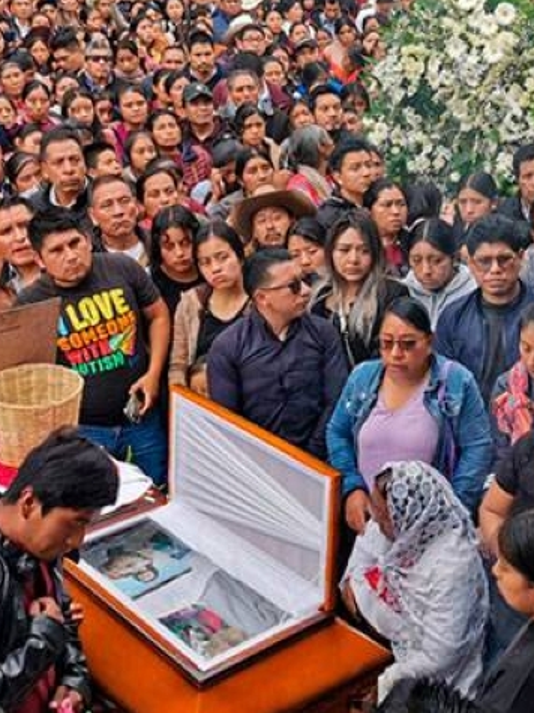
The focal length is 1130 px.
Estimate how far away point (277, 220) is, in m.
5.01
